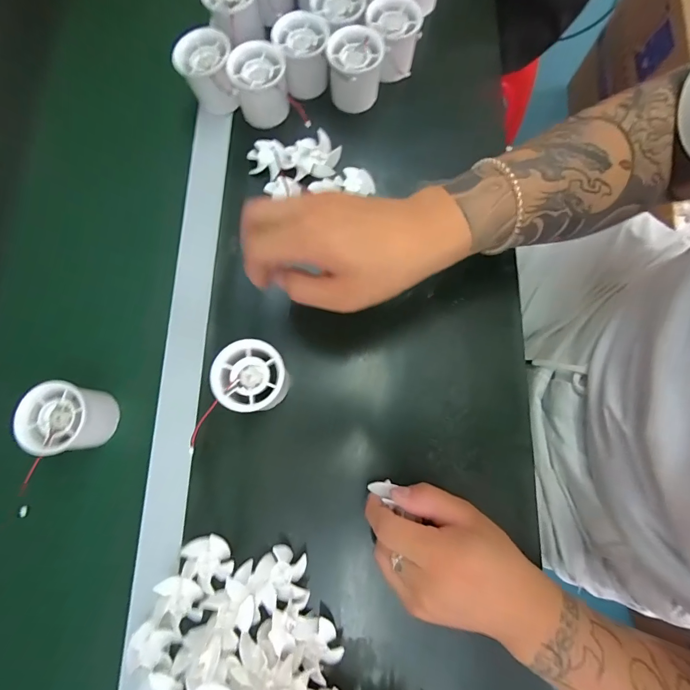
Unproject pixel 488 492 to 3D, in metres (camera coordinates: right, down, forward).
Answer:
(0.129, 0.132, 0.337)

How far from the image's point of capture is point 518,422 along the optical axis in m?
0.359

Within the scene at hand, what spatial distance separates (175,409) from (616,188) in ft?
1.479

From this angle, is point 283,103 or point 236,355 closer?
point 236,355

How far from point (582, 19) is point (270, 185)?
84.4cm

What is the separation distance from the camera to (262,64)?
0.376 metres

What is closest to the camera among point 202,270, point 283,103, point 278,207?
point 278,207

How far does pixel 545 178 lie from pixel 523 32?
0.672 meters

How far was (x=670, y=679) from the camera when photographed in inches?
9.83

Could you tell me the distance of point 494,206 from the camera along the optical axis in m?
0.261

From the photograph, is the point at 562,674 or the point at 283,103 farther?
the point at 283,103

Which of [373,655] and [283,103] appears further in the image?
[283,103]

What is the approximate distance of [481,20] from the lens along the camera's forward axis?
469mm

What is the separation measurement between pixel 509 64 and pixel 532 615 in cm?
91.3

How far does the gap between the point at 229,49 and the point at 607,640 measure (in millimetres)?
586

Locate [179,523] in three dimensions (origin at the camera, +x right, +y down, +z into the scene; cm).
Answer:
(-15.6, 16.8, 35.4)

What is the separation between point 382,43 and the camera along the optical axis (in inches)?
14.92

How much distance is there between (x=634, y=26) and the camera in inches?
37.70

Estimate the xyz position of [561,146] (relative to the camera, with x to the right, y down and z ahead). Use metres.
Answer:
(0.158, -0.146, 0.275)

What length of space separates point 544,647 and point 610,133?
14.23 inches

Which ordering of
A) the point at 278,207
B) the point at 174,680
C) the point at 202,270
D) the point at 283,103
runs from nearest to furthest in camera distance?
the point at 278,207
the point at 174,680
the point at 283,103
the point at 202,270

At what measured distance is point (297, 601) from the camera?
29.8 cm

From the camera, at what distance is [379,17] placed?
1.275 feet
